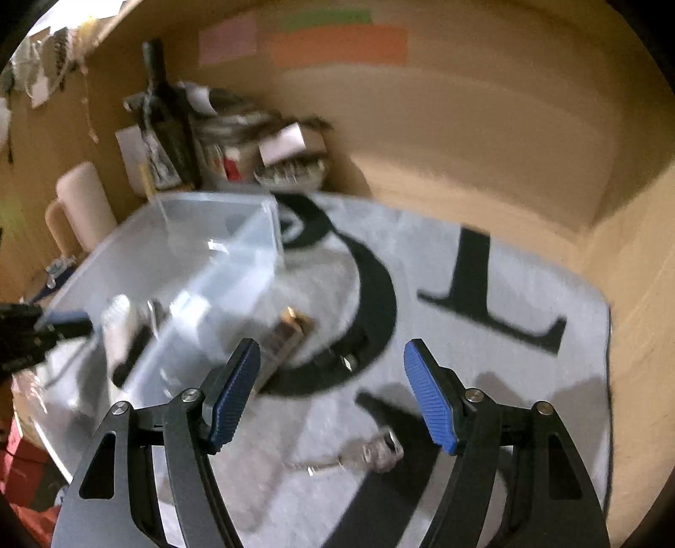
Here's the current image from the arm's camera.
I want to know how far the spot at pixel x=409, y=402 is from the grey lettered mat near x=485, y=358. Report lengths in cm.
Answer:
8 centimetres.
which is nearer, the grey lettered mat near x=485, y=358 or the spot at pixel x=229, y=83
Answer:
The grey lettered mat near x=485, y=358.
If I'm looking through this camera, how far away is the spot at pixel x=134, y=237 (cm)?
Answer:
22 centimetres.
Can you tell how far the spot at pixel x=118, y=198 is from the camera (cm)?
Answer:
36 centimetres.
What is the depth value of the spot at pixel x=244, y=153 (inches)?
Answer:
13 inches.
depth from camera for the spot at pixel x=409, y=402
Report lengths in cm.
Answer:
17 centimetres.
